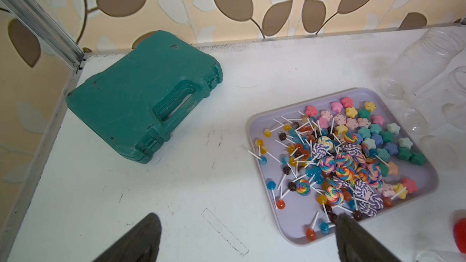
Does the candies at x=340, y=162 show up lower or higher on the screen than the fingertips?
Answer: Higher
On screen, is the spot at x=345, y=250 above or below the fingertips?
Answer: Below
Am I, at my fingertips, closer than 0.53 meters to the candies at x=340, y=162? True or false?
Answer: True
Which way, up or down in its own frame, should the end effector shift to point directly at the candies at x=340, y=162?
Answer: Down
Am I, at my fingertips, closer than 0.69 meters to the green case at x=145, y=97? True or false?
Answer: True
